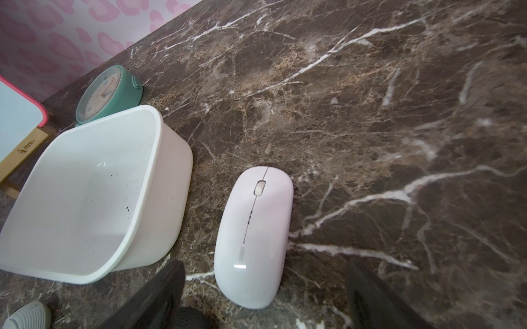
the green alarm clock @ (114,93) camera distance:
32 centimetres.
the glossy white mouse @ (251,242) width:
6 centimetres.
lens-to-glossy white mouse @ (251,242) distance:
14 centimetres.
